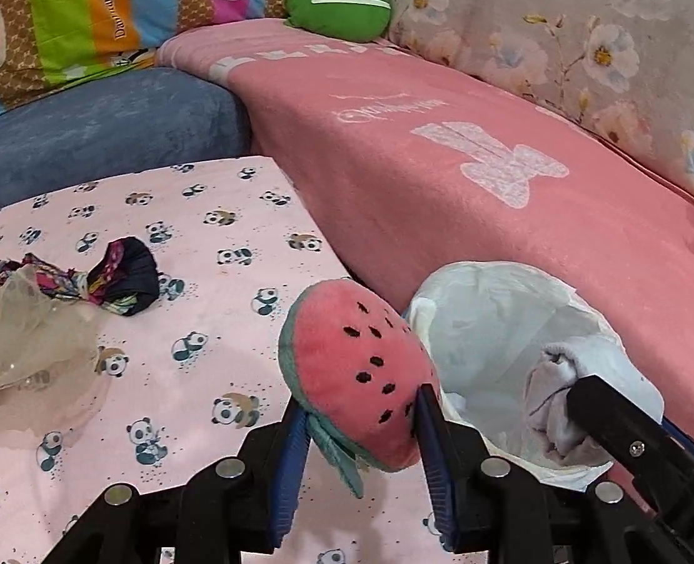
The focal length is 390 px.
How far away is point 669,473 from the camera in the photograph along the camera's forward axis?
0.07 metres

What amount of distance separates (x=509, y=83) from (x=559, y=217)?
2.287ft

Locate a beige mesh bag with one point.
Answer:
(17,352)

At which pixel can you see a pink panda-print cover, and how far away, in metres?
[211, 339], 0.299 metres

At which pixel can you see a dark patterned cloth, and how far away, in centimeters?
(123,277), 28.6 centimeters

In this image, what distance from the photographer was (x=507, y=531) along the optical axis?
0.178 feet

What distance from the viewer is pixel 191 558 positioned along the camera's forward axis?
0.164 feet

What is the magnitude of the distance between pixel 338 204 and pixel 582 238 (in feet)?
1.24

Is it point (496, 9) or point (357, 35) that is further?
point (357, 35)

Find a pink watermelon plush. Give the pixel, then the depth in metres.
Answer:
[354,371], 0.106 metres

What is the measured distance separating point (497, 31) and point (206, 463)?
3.804ft

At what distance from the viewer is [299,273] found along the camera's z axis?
1.206 ft

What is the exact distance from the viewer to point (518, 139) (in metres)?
0.65

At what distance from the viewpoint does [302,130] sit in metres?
0.61

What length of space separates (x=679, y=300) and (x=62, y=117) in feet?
3.79

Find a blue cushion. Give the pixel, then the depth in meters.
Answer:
[79, 133], 0.548 meters

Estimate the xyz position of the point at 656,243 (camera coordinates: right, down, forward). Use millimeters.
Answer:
(515, -70, 489)

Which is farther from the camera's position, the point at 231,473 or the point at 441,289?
the point at 441,289

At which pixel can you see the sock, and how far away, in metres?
(554, 389), 0.135 metres

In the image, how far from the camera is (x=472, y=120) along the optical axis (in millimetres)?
670

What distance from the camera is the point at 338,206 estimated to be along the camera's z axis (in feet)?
2.04

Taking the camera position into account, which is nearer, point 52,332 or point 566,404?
point 566,404

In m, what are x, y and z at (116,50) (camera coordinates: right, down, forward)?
(-0.603, -0.604, 0.735)
